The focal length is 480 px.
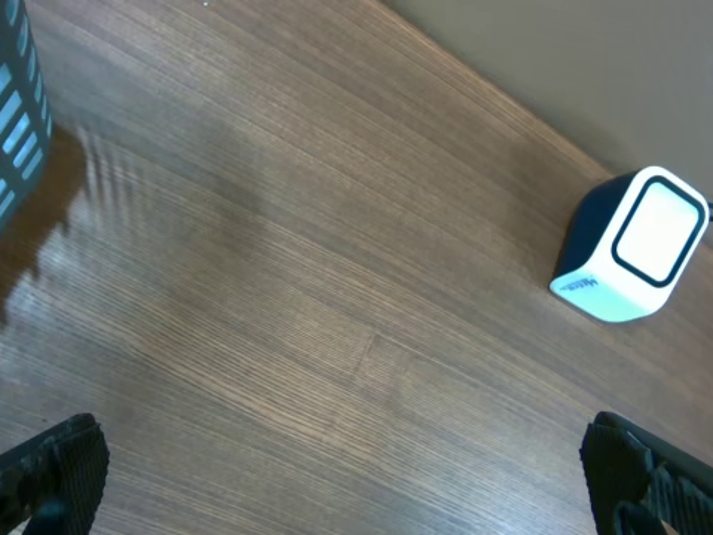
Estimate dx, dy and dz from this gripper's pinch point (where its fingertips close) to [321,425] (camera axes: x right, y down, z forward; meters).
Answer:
(-0.024, 0.087, 0.272)

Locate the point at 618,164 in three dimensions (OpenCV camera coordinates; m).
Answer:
(0.277, -0.109, 0.512)

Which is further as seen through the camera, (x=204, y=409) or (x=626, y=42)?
(x=626, y=42)

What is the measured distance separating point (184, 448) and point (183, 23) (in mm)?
331

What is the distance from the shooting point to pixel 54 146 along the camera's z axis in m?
0.340

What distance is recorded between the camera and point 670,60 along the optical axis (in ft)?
1.288

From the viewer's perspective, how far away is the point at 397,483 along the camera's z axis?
37.8 centimetres

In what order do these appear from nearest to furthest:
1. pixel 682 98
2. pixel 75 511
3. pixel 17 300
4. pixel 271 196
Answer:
pixel 75 511
pixel 17 300
pixel 271 196
pixel 682 98

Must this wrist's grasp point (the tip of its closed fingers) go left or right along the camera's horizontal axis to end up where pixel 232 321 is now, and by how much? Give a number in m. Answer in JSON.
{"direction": "left", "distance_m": 0.090}

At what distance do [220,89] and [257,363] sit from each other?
8.70 inches

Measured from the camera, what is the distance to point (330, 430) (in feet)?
1.208

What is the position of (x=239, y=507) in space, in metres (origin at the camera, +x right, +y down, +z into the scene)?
(-0.082, 0.169, 0.337)

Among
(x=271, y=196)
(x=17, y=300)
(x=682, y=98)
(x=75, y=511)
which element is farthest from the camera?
(x=682, y=98)

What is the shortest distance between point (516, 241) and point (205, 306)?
288mm

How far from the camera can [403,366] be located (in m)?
0.398

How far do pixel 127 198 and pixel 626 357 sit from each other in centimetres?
47.5

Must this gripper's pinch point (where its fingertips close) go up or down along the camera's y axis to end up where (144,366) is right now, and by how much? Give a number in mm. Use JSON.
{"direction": "down", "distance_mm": 35}

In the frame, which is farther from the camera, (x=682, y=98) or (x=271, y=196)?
(x=682, y=98)

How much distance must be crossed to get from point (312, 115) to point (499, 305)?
23.7 centimetres

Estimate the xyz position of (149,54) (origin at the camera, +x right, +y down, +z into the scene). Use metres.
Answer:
(-0.163, -0.168, 0.375)

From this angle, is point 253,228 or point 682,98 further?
point 682,98

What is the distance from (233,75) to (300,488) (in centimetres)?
33.0

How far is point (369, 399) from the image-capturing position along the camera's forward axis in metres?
0.383

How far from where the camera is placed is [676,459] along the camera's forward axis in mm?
73

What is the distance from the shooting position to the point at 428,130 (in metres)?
0.449

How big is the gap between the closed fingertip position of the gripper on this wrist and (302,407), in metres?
0.282

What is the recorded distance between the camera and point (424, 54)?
464mm
